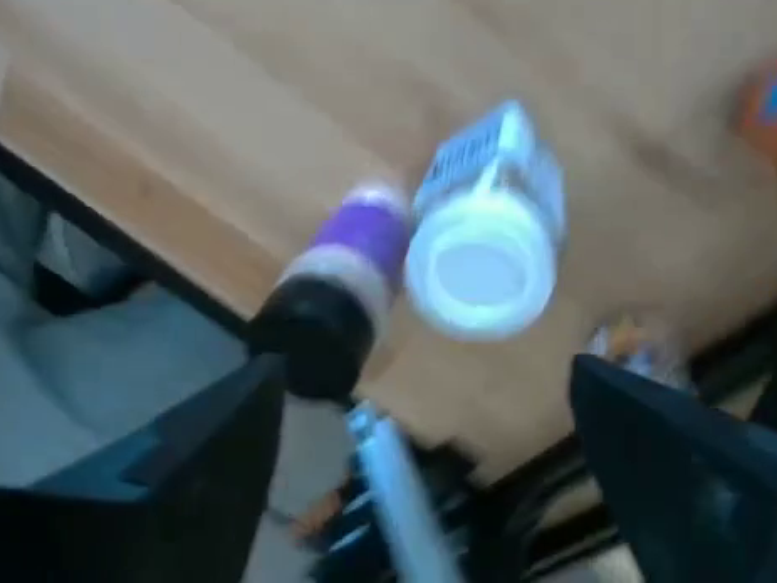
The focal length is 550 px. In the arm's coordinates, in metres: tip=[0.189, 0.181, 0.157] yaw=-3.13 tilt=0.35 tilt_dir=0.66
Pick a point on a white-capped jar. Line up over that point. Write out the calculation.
White-capped jar: at (482, 256)
Spot straight below the gripper: (476, 237)
Error right in the picture ≈ 0.002 m
Error up in the picture ≈ -0.005 m
Picture right, in the arm's axes = (cos(yaw), sin(yaw)) = (cos(-3.13), sin(-3.13)) = (-1.000, -0.012)
Picture up, in the arm's axes = (-sin(yaw), cos(yaw)) = (0.012, -1.000)
Move = error right × picture right + error up × picture up = 0.002 × (-1.000, -0.012) + (-0.005) × (0.012, -1.000) = (-0.002, 0.005) m
Goal = tip + move = (0.189, 0.181) + (-0.002, 0.005) = (0.187, 0.186) m
Distance to move = √((-0.002)² + 0.005²) = 0.005 m
Lined up before the move (within 0.02 m)? 0.005 < 0.02, so yes
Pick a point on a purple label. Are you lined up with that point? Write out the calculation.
Purple label: at (366, 229)
Spot straight below the gripper: (476, 237)
Error right in the picture ≈ -0.051 m
Error up in the picture ≈ -0.030 m
Picture right, in the arm's axes = (cos(yaw), sin(yaw)) = (cos(-3.13), sin(-3.13)) = (-1.000, -0.012)
Picture up, in the arm's axes = (-sin(yaw), cos(yaw)) = (0.012, -1.000)
Move = error right × picture right + error up × picture up = -0.051 × (-1.000, -0.012) + (-0.030) × (0.012, -1.000) = (0.051, 0.031) m
Goal = tip + move = (0.189, 0.181) + (0.051, 0.031) = (0.240, 0.212) m
Distance to move = √(0.051² + 0.031²) = 0.060 m
Lined up (within 0.02 m)? 0.060 ≥ 0.02, so no
